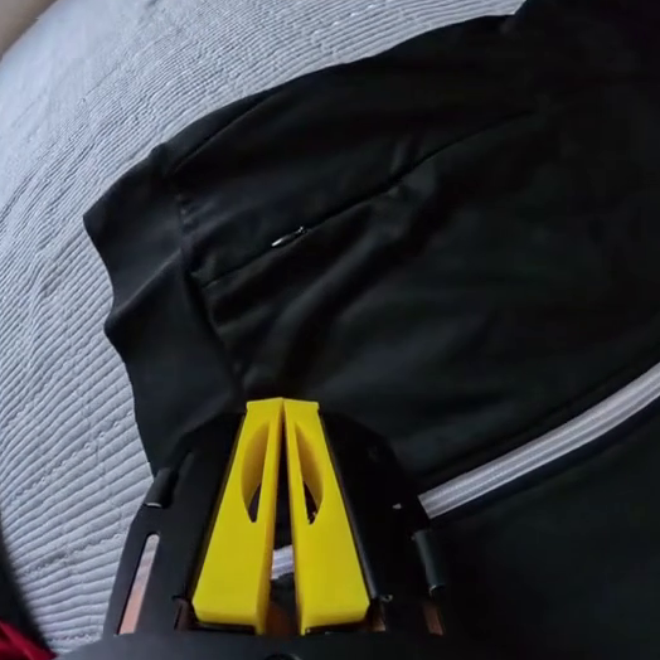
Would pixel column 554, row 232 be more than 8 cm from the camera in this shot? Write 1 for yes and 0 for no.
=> 1
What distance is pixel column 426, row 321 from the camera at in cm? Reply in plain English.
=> The depth is 16.2 cm.
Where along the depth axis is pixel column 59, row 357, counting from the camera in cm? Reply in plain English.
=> I'd estimate 24.2 cm.
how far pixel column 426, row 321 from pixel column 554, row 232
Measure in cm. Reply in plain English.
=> It comes to 8.1 cm.
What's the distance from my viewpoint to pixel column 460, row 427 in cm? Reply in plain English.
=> It's 14.4 cm away.
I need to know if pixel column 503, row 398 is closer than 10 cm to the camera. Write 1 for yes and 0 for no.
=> 0
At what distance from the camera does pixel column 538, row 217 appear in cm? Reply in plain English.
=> 15.9 cm, roughly.
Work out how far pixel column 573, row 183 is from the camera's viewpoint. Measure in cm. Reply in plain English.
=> It's 15.8 cm away.
